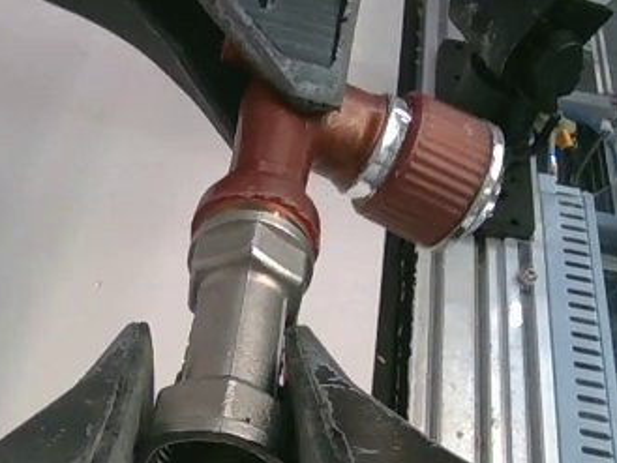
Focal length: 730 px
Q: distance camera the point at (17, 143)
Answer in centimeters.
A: 50.7 centimeters
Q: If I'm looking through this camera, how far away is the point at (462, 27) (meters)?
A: 0.500 meters
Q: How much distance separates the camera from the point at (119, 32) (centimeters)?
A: 23.8 centimeters
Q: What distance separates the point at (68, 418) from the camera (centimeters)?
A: 9.2 centimeters
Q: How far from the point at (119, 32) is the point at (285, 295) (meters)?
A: 0.139 meters
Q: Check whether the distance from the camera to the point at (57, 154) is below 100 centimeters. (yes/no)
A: yes
